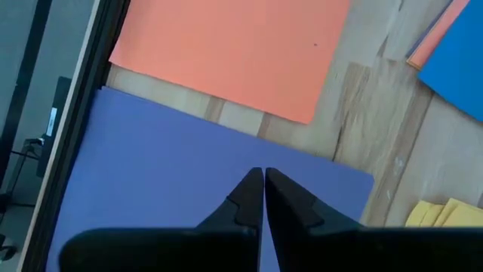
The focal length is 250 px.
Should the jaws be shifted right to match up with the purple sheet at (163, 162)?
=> nope
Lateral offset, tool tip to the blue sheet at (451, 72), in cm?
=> Should be 18.6 centimeters to the right.
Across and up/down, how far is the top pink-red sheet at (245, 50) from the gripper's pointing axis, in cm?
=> You'd move 0.8 centimeters to the left and 5.5 centimeters up.
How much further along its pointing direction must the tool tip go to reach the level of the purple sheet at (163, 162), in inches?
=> Approx. 5.8 inches.
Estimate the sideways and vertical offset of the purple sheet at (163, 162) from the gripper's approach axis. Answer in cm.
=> The alignment correction needed for the purple sheet at (163, 162) in the gripper's frame is 9.9 centimeters to the left and 6.2 centimeters down.
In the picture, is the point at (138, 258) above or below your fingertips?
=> The point at (138, 258) appears below the fingertips in the picture.
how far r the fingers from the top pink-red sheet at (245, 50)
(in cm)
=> 18.6 centimeters, roughly.
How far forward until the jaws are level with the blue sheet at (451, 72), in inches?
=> Estimated 5.5 inches.
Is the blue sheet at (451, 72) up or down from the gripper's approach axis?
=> For pointing at the blue sheet at (451, 72), the required vertical shift in the gripper's frame is up.
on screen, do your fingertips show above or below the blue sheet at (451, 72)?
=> In the 2D image, the fingertips are below the blue sheet at (451, 72).
